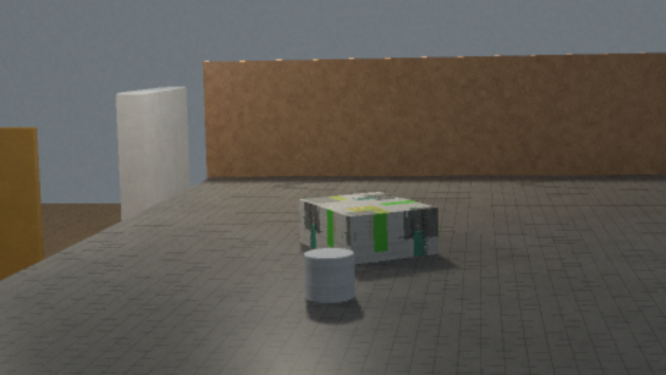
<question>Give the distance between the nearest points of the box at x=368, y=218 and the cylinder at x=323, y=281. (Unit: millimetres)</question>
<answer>130 millimeters</answer>
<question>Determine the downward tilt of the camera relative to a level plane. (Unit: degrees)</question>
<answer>8°</answer>
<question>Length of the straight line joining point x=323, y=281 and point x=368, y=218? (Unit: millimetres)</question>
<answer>204 millimeters</answer>
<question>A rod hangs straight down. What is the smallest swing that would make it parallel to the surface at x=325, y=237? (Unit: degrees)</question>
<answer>0°</answer>
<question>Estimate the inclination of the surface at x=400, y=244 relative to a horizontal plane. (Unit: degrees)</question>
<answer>90°</answer>
